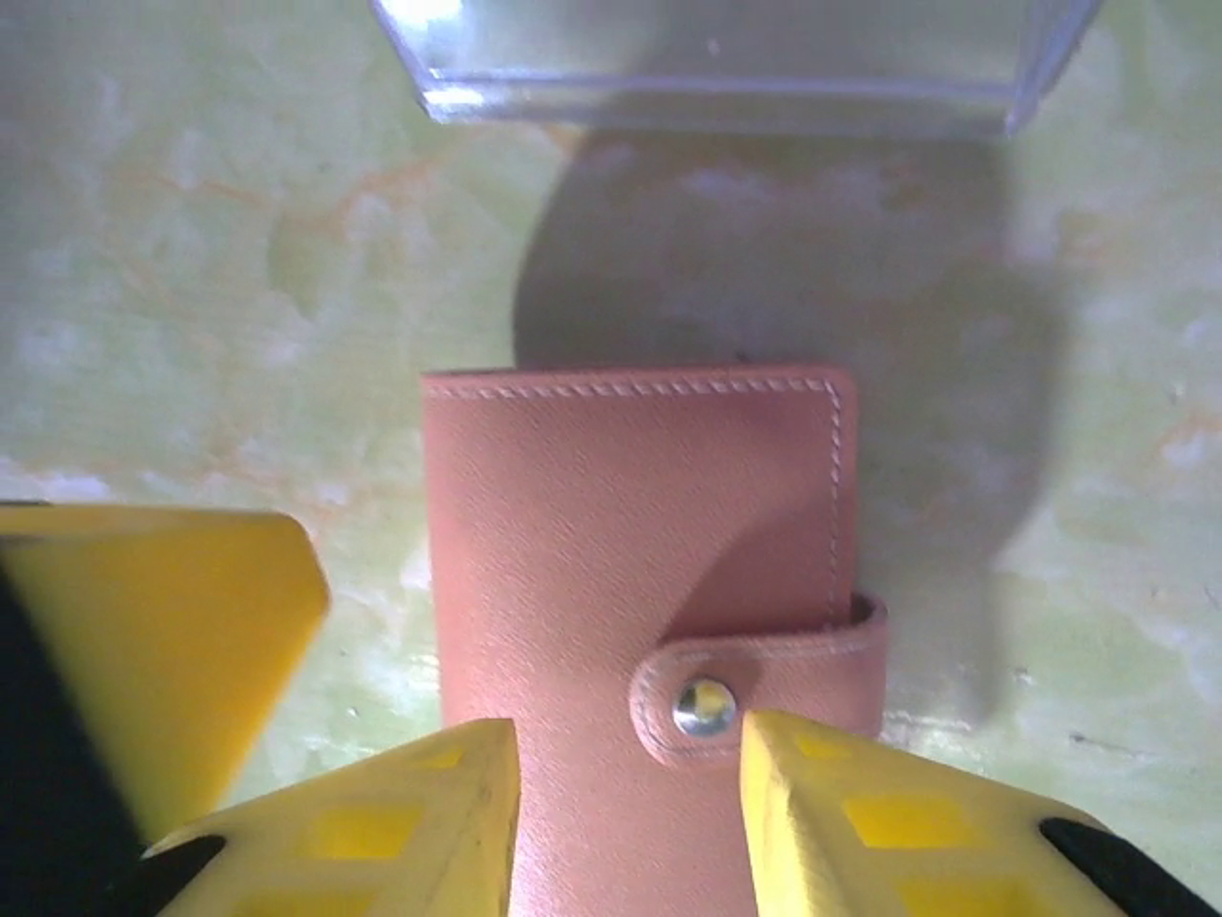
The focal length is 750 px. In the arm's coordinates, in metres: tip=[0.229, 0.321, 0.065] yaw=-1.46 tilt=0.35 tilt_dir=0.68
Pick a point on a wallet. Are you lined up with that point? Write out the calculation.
Wallet: at (642, 539)
Where the gripper would land: (658, 671)
Error right in the picture ≈ -0.003 m
Error up in the picture ≈ 0.020 m
Picture right, in the arm's axes = (cos(yaw), sin(yaw)) = (cos(-1.46), sin(-1.46)) = (0.111, -0.994)
Picture up, in the arm's axes = (-sin(yaw), cos(yaw)) = (0.994, 0.111)
Move = error right * picture right + error up * picture up = -0.003 * (0.111, -0.994) + 0.020 * (0.994, 0.111) = (0.020, 0.005) m
New position = tip + move = (0.229, 0.321) + (0.020, 0.005) = (0.249, 0.326) m
Length of the move = sqrt(0.020^2 + 0.005^2) = 0.021 m
Lined up (within 0.02 m)? 0.021 >= 0.02, so no
